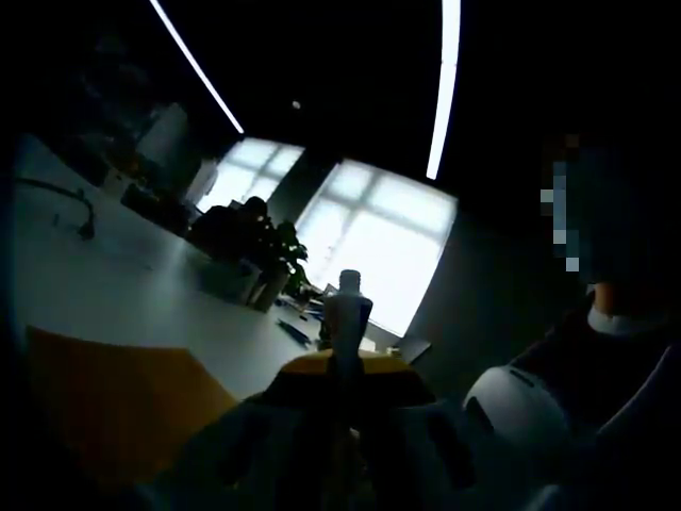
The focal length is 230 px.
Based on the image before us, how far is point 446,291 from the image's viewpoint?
2.340 metres

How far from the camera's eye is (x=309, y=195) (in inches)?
125.35

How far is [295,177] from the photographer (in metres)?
3.365

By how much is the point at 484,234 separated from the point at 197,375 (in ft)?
9.829

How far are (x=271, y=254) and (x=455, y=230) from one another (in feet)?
7.871

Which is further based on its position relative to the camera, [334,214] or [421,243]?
[334,214]

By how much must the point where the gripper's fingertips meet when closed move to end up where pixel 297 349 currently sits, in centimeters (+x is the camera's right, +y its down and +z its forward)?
(-13.8, 22.1, 45.7)

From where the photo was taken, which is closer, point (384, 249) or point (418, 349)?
point (418, 349)

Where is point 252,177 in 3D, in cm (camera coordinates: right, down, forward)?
(-168.7, -136.7, 357.5)

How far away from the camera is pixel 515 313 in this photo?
196.8 centimetres

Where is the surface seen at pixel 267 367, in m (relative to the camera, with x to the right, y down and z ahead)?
(-0.148, 0.211, 0.357)

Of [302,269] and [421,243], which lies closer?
[302,269]

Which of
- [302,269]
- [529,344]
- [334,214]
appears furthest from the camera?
[334,214]

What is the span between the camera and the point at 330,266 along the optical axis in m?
2.776

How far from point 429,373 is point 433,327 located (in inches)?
20.38

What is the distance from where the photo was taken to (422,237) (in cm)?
267.7

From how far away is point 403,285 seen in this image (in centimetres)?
252.3

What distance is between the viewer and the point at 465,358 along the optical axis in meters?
1.984

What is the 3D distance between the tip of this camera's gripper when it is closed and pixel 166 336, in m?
0.280

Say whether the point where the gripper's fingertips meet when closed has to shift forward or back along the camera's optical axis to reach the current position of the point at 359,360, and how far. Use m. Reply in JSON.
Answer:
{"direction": "back", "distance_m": 0.023}

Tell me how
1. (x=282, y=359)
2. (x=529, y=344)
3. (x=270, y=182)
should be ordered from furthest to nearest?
(x=270, y=182)
(x=529, y=344)
(x=282, y=359)

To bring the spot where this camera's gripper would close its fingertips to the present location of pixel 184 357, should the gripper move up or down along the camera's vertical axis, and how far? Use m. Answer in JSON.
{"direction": "down", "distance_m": 0.066}

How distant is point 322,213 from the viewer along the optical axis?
3.069 metres

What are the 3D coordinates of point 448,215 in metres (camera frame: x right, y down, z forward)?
(1.333, -0.503, 2.698)

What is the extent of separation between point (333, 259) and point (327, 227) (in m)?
0.470

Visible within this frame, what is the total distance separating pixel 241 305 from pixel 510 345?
2.624 m

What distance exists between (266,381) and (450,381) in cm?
236.1
